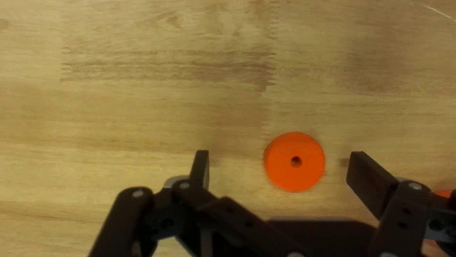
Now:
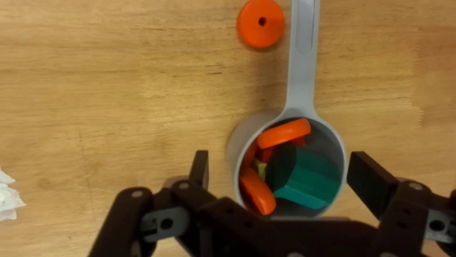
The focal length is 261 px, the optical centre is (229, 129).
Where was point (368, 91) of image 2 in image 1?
out of view
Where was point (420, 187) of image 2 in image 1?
on the gripper
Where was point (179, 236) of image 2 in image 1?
on the gripper
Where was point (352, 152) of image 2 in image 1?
on the gripper
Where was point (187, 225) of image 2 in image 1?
on the gripper
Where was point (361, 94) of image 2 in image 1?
out of view
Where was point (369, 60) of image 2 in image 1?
out of view
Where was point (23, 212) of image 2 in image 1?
out of view
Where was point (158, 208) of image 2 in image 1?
on the gripper
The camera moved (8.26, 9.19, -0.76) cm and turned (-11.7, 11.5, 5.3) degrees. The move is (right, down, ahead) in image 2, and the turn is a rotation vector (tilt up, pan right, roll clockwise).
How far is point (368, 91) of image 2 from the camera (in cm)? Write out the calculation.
In image 1: out of view, so can't triangulate
Depth ~ 25.0 cm
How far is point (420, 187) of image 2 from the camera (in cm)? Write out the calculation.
In image 1: it moves with the camera, so can't triangulate
Depth ~ 11.4 cm
